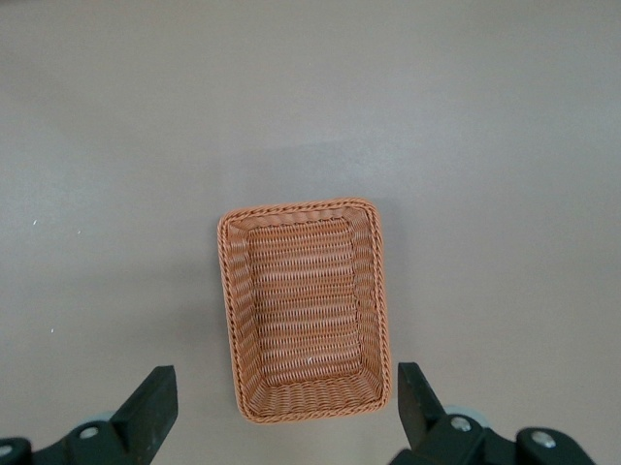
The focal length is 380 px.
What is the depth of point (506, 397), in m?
0.65
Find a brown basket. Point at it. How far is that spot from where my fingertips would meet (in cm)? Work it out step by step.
Where the fingertips would meet: at (288, 370), depth: about 16.4 cm
Brown basket: at (301, 263), depth: about 61.8 cm
Forward = object depth - fingertip depth = 61.8 - 16.4 = 45.4 cm
Right of the fingertips: about -0.8 cm
Down from the fingertips: about -1.1 cm
Distance = sqrt(forward^2 + right^2 + down^2) = sqrt(45.4^2 + (-0.8)^2 + (-1.1)^2) = 45.4 cm
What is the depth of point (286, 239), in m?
0.61
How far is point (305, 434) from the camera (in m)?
0.64
